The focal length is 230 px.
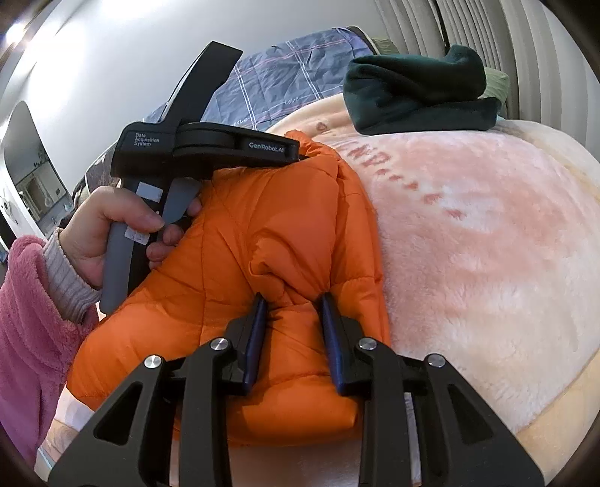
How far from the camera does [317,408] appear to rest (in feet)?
0.212

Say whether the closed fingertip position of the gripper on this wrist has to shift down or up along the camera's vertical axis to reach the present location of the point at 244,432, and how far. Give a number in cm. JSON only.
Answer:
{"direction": "down", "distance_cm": 3.4}

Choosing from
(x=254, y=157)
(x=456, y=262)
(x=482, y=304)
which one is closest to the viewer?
(x=482, y=304)

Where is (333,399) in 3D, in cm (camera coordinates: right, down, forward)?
(1.2, 5.4, 6.7)

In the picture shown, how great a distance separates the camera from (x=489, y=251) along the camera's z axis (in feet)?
0.298

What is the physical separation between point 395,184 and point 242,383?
0.163 metres

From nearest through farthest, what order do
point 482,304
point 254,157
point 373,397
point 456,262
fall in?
1. point 373,397
2. point 482,304
3. point 456,262
4. point 254,157

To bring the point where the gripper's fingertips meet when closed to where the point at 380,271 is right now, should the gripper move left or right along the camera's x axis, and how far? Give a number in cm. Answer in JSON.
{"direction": "right", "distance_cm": 4.1}

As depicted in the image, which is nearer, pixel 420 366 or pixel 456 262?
pixel 420 366

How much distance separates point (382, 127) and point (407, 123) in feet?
0.116

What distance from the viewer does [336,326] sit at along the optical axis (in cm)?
9.1

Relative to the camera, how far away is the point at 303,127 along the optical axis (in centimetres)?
55.4

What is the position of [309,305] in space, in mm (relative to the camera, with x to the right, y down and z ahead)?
(6, 30, 110)

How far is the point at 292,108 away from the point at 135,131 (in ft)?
3.122

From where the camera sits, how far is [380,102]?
0.249 meters

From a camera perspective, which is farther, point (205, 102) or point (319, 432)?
point (205, 102)

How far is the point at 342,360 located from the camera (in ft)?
0.238

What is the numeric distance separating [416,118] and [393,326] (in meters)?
0.266

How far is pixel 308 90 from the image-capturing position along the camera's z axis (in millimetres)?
869

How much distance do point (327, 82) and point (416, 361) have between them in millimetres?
1098

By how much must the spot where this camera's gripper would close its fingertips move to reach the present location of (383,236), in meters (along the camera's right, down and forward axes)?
(0.050, -0.041, 0.005)

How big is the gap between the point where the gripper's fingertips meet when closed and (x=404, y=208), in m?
0.092

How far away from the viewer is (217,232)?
0.414ft

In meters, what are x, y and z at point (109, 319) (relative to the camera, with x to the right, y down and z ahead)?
(-0.119, 0.048, 0.103)

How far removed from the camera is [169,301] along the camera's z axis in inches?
4.51

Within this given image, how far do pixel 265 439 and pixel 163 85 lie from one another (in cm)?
150.8

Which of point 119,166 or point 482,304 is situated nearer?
point 482,304
